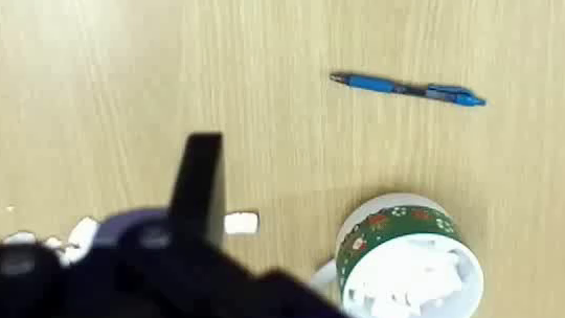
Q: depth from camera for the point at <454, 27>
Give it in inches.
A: 25.3 inches.
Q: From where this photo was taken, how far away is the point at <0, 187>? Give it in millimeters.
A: 673 millimeters.
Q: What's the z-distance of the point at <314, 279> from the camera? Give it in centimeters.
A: 76.1 centimeters.
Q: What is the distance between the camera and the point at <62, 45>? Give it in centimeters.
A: 61.0 centimeters.
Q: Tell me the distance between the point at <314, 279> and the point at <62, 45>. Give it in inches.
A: 13.0 inches.
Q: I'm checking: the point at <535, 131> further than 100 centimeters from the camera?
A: No.
